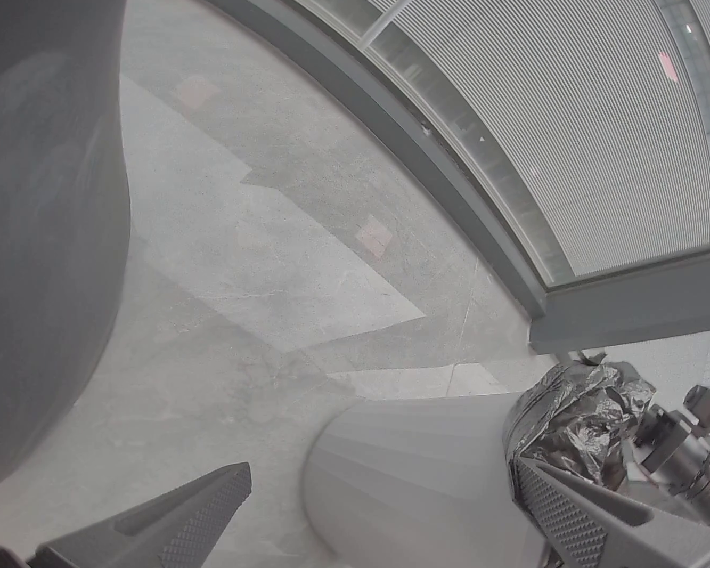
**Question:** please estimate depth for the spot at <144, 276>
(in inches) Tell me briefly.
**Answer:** Looking through the camera, the spot at <144, 276> is about 8.4 in away.

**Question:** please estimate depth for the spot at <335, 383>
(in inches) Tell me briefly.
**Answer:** Looking through the camera, the spot at <335, 383> is about 11.5 in away.

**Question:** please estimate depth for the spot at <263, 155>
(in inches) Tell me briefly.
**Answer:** Looking through the camera, the spot at <263, 155> is about 12.4 in away.

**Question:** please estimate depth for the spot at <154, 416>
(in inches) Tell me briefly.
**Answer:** Looking through the camera, the spot at <154, 416> is about 7.4 in away.

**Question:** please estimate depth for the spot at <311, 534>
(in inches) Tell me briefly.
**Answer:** Looking through the camera, the spot at <311, 534> is about 8.7 in away.

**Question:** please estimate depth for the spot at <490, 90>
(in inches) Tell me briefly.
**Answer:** Looking through the camera, the spot at <490, 90> is about 15.1 in away.

